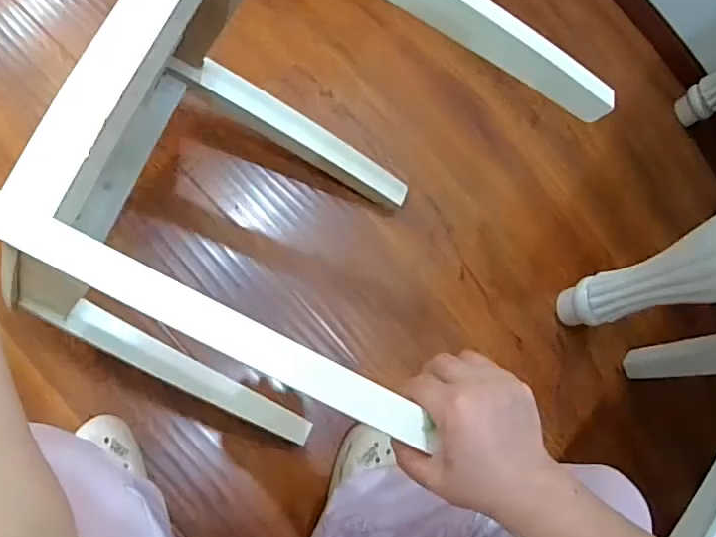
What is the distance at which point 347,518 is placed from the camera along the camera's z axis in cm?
74.1

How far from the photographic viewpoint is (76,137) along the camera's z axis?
36.1 centimetres

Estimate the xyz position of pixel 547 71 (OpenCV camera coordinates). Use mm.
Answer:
(195, -181, 555)

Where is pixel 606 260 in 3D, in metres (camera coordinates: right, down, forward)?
(0.496, -0.015, 1.130)

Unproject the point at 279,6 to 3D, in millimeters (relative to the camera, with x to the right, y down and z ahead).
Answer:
(-106, -433, 953)

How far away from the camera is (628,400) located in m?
1.086

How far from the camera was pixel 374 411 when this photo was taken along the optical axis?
15.68 inches

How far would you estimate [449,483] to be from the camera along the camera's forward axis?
39.3 centimetres

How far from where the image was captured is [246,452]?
2.643 ft

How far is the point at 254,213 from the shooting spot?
0.886m

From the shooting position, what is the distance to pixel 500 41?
21.37 inches

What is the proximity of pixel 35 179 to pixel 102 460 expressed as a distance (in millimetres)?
206

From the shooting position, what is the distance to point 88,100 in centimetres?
36.9

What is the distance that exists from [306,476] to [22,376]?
0.416 m

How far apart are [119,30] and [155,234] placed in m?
0.478
